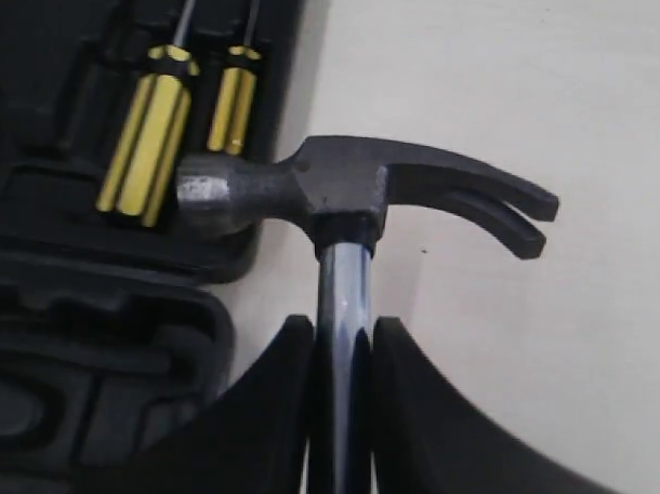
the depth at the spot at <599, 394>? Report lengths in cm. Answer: 20.0 centimetres
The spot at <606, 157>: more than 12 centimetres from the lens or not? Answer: yes
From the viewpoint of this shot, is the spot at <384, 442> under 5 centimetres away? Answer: no
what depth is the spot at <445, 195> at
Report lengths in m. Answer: 0.143 metres
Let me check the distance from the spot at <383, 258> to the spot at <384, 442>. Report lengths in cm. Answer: 12.8 centimetres
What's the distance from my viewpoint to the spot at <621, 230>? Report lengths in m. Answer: 0.225 metres
